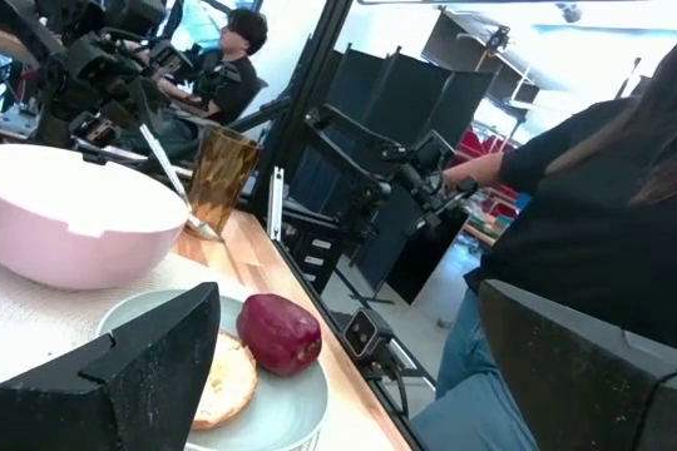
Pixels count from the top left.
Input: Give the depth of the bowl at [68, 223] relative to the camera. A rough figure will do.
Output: The camera is 30 cm from the bowl at [68, 223].
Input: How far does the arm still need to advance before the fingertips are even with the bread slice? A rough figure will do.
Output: 15 cm more.
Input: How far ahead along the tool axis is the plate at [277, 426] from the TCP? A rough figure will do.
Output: 15 cm forward.
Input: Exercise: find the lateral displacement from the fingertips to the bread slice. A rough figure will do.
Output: It comes to 7 cm to the left.
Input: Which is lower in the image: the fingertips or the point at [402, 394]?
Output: In the image, the point at [402, 394] appears lower than the fingertips.
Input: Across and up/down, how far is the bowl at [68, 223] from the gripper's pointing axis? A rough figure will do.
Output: The alignment correction needed for the bowl at [68, 223] in gripper coordinates is 19 cm to the left and 4 cm down.
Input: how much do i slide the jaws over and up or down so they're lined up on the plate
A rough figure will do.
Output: Adjust 4 cm to the left and 20 cm down.
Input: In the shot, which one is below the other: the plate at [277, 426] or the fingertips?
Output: The plate at [277, 426] appears below the fingertips in the shot.
